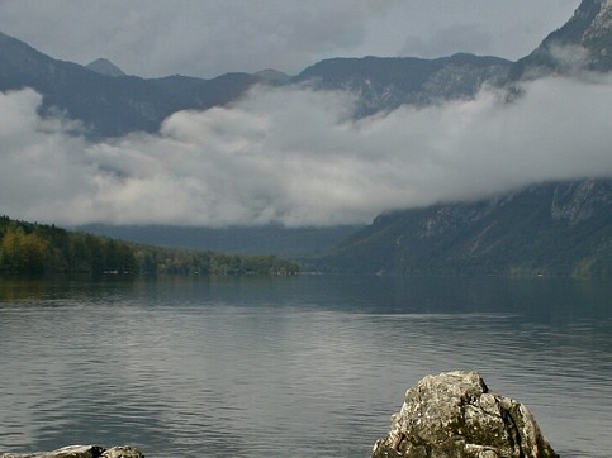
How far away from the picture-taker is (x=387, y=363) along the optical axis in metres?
54.6

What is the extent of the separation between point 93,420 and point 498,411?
589 inches

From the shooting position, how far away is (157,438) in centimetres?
2975

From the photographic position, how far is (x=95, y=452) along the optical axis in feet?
82.5

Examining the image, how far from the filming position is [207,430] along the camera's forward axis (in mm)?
31258

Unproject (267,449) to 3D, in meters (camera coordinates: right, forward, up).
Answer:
(-0.98, 27.49, -5.73)

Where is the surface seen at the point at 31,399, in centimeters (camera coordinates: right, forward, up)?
(-1002, 3909, -625)

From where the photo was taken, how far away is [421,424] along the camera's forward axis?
79.0 feet

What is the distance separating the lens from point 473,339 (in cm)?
7308

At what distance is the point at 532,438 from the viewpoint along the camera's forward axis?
24.2 meters

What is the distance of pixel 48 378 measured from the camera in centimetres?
4621

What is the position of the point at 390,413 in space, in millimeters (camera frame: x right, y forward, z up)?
(2805, 35086, -6103)

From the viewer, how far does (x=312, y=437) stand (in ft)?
98.1
